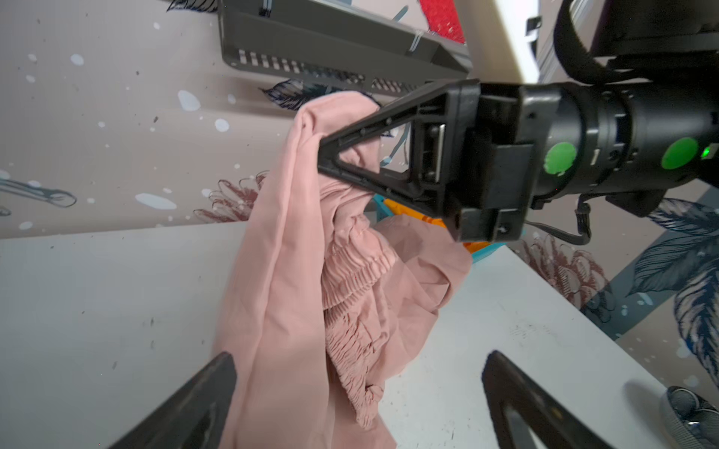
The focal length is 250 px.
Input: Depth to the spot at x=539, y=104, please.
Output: It's roughly 9.4 centimeters from the lens.
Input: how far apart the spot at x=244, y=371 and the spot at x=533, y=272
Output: Roughly 79.9 centimeters in a straight line.
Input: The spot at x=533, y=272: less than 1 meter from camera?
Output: yes
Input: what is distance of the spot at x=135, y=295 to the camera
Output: Roughly 40.2 centimeters.
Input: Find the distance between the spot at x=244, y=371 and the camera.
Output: Around 12.7 centimeters.
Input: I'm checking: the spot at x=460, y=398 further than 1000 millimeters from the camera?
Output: no
